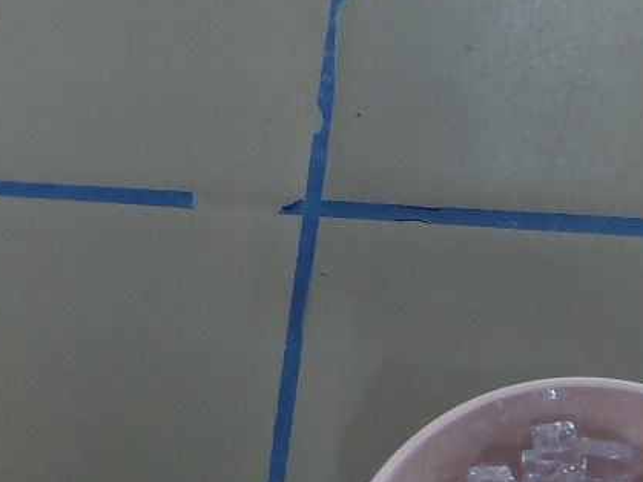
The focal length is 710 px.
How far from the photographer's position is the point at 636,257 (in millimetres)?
366

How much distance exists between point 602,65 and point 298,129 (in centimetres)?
17.6

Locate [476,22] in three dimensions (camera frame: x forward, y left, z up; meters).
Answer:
(0.415, -0.091, 0.128)

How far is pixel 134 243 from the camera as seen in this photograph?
16.73 inches

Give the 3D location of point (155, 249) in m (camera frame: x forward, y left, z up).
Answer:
(0.421, 0.097, -0.005)

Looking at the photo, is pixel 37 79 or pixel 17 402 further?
pixel 37 79

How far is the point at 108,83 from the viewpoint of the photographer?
0.456 m

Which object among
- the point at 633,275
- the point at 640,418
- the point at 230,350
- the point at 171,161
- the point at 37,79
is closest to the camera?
the point at 640,418

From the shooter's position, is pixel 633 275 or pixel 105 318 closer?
pixel 633 275

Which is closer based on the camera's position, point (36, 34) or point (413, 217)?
point (413, 217)

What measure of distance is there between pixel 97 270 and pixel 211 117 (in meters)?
0.114

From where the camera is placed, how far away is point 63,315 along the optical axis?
1.387 ft

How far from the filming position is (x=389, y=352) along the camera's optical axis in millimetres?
379

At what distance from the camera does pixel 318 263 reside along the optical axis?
0.399m

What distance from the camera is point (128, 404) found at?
0.401 meters

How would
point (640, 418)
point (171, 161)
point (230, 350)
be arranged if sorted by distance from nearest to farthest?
point (640, 418) → point (230, 350) → point (171, 161)

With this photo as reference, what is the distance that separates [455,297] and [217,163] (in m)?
0.161

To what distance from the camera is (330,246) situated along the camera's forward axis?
40.0 centimetres

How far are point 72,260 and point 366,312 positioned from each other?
18.0 cm

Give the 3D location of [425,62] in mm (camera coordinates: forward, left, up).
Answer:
(416, -61, 105)

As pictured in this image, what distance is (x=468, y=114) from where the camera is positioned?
403mm

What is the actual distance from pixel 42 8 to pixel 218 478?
0.326m

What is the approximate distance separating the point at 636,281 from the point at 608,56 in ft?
0.424
